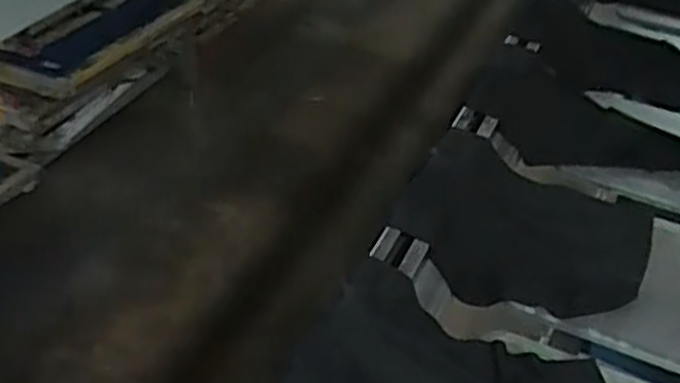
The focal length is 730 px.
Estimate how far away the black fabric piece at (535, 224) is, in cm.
70.8
